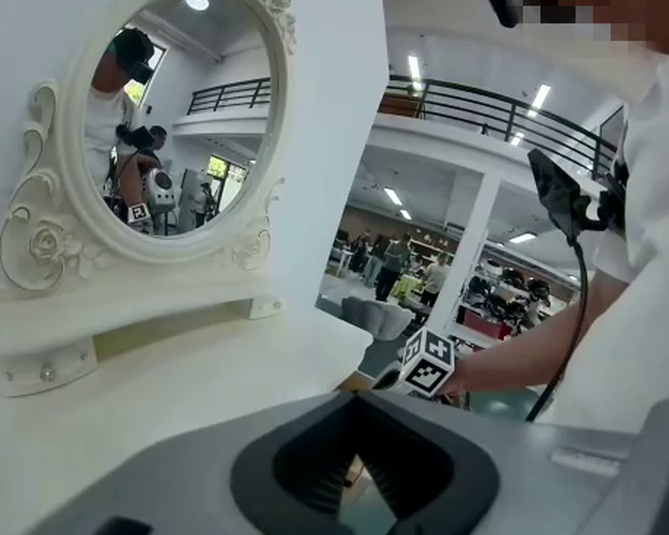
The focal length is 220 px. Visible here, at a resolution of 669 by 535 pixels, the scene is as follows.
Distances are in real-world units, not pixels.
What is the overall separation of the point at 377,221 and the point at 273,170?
442.6 centimetres

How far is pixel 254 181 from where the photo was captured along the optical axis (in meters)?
0.60

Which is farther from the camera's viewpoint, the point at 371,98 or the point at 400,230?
the point at 400,230

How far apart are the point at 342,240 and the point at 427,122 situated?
3011 mm

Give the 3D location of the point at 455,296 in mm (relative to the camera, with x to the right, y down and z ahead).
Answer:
(1582, 357, 2644)

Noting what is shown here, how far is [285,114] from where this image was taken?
1.884 ft

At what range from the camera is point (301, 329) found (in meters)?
0.66

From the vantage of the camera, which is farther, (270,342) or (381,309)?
(381,309)

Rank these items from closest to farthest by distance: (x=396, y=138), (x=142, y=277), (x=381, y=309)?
(x=142, y=277) < (x=381, y=309) < (x=396, y=138)

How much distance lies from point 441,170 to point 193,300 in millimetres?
3731

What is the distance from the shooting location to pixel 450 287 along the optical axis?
105.21 inches

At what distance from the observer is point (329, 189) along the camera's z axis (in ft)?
3.38

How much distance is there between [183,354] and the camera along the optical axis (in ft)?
1.25

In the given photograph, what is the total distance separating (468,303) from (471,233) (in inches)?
37.66

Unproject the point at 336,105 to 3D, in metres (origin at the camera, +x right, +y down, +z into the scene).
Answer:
(0.003, -0.656, 0.799)

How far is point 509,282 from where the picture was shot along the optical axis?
248.2cm

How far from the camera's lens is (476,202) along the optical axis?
98.14 inches
